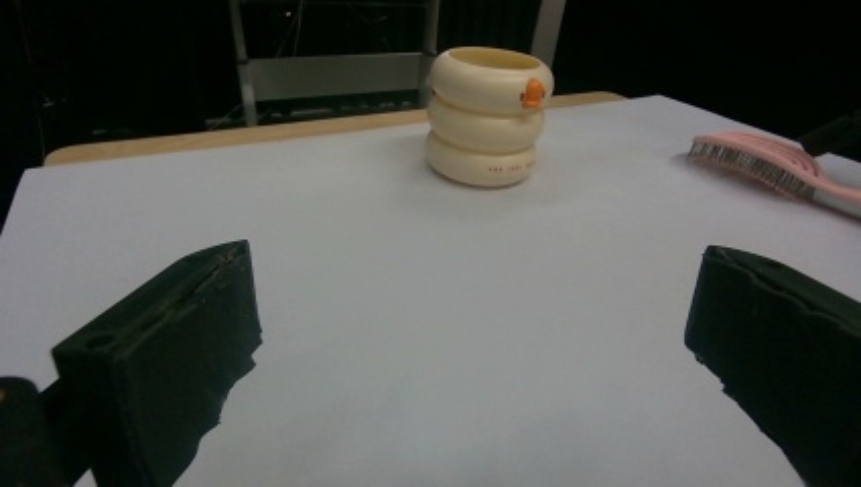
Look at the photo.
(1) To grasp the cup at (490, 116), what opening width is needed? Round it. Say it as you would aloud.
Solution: ten centimetres
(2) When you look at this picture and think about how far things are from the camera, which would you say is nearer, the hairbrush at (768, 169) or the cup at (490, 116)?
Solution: the cup
